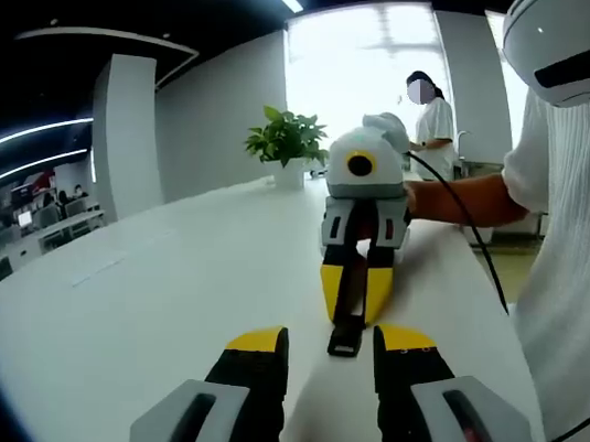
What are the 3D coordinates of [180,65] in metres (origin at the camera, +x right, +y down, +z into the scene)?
(-1.846, -2.330, 2.661)

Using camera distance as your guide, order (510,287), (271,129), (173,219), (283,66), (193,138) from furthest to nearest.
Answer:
(193,138)
(283,66)
(510,287)
(271,129)
(173,219)

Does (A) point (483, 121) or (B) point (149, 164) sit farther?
(B) point (149, 164)

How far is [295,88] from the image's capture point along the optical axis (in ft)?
7.59

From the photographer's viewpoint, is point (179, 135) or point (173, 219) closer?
point (173, 219)

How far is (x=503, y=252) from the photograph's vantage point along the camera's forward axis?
4.866 feet

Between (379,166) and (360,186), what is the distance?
0.03m

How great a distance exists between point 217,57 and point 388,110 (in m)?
2.44

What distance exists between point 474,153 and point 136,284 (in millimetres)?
2403

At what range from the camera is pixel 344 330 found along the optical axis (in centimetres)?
15.8

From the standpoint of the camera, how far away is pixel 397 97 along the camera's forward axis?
1.89m

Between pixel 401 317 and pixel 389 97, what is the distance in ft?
7.68

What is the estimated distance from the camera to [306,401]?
104 millimetres

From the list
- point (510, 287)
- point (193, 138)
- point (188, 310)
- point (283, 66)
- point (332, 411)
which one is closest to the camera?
point (332, 411)

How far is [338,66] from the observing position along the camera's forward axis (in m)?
2.05

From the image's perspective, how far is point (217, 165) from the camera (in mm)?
2942

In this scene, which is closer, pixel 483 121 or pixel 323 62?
pixel 483 121

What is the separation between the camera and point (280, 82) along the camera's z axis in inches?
90.80

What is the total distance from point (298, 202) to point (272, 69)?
2.38 m

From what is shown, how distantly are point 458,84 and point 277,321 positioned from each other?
2433 millimetres

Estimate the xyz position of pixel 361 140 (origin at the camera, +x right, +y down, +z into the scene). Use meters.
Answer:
(0.058, -0.072, 0.194)

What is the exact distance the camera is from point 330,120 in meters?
2.25

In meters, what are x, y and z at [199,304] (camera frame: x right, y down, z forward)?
(-0.097, 0.082, 0.208)
